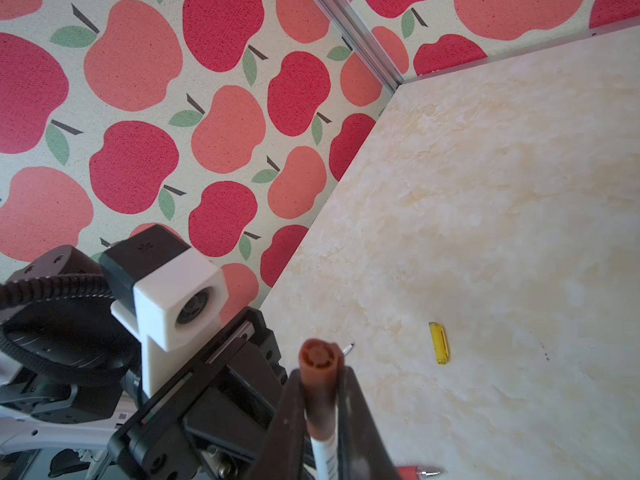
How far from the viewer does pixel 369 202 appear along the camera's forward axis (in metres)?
0.54

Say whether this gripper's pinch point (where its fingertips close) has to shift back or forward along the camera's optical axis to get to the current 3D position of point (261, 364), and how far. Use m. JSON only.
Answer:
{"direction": "forward", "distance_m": 0.068}

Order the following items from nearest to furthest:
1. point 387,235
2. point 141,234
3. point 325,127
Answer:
point 141,234, point 387,235, point 325,127

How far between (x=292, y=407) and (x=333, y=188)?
70.1cm

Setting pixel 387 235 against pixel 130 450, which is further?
pixel 387 235

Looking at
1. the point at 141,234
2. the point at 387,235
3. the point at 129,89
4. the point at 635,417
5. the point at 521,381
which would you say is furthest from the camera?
the point at 129,89

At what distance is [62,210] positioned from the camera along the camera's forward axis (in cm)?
53.1

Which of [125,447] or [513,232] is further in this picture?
[513,232]

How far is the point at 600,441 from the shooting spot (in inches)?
7.87

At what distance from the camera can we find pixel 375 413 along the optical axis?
0.34m

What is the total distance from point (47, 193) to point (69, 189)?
3.5 cm

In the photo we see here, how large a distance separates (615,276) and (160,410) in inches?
13.70

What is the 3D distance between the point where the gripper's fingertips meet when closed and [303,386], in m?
0.01

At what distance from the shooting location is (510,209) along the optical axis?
31.9cm

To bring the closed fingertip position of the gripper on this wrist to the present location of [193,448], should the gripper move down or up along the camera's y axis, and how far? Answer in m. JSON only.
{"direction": "down", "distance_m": 0.058}

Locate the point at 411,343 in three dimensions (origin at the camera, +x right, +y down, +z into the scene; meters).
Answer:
(0.115, 0.120, 0.343)

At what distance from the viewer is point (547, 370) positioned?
0.24m

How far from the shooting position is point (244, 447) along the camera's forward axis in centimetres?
13.5

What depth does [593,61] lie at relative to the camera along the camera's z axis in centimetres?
31.9

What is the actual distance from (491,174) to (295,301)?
16.42 inches

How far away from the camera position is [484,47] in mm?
481

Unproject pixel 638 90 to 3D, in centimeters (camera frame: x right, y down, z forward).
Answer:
(32.9, -14.5, 27.1)

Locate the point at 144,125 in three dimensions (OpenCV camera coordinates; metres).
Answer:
(-0.358, -0.219, 0.539)

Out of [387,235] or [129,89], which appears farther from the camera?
[129,89]

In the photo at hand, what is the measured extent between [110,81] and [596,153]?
0.75 meters

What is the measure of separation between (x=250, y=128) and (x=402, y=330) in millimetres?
518

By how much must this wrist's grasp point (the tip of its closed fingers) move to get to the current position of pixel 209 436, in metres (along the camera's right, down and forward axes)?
(-0.054, 0.044, 0.040)
